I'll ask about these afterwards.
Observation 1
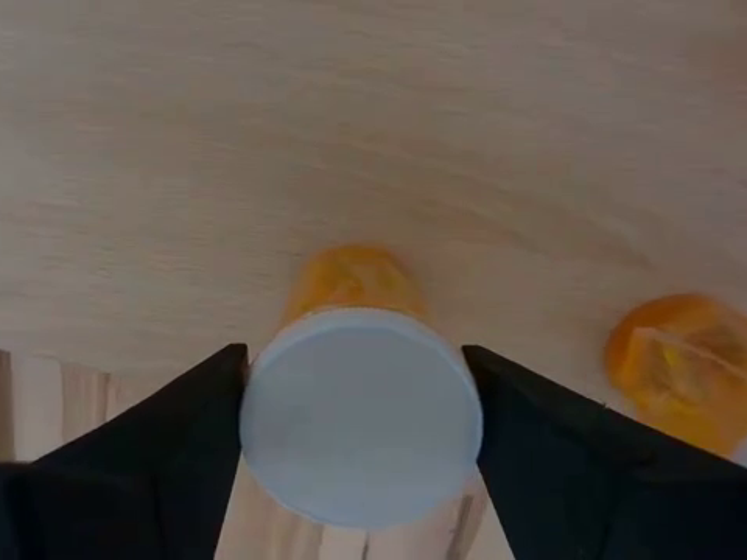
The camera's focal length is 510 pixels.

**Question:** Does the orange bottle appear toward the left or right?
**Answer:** right

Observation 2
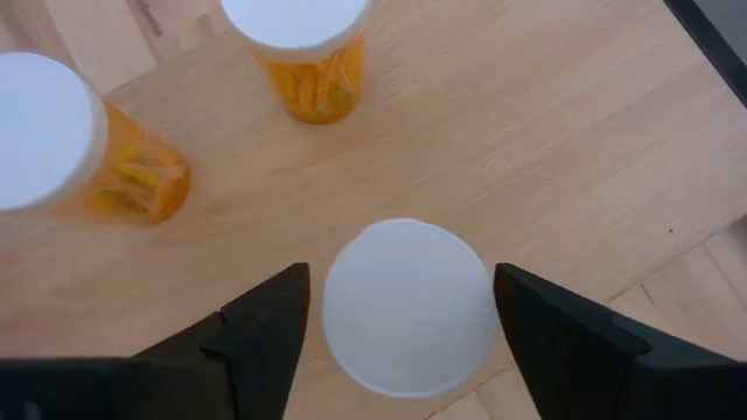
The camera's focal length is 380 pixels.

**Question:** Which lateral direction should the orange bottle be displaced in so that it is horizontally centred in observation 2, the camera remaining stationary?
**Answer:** right

